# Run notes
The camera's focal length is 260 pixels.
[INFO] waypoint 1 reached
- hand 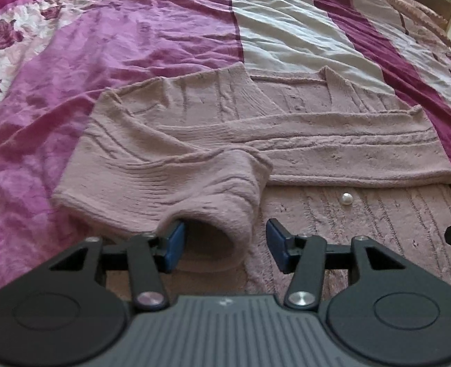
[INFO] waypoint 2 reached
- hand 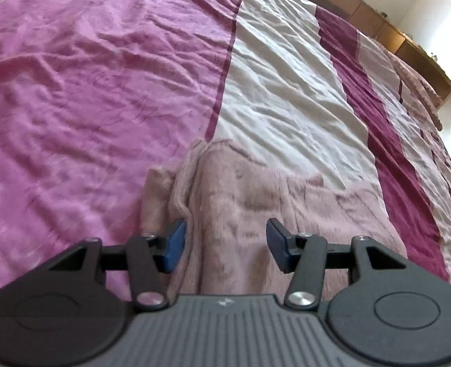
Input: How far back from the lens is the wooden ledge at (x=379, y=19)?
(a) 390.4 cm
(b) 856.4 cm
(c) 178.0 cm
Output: (c) 178.0 cm
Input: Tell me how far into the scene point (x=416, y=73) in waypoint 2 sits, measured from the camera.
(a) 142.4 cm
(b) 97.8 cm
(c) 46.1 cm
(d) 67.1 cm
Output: (b) 97.8 cm
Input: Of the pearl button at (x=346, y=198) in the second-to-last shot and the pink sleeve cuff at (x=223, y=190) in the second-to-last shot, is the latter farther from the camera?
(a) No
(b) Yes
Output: (a) No
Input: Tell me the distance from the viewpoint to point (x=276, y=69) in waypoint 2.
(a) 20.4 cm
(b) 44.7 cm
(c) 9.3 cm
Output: (b) 44.7 cm
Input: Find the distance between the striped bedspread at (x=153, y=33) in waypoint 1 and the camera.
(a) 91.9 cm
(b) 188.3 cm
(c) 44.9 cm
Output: (c) 44.9 cm
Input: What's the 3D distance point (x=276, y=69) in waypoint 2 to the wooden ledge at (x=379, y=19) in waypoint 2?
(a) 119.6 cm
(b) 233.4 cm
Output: (b) 233.4 cm
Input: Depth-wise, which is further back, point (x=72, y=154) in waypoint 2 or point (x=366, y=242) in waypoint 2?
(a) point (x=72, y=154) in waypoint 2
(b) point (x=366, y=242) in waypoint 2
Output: (a) point (x=72, y=154) in waypoint 2
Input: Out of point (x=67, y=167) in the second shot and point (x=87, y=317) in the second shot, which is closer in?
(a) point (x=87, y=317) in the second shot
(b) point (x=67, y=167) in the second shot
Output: (a) point (x=87, y=317) in the second shot
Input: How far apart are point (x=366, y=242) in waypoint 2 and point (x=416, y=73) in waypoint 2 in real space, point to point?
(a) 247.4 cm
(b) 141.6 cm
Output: (b) 141.6 cm
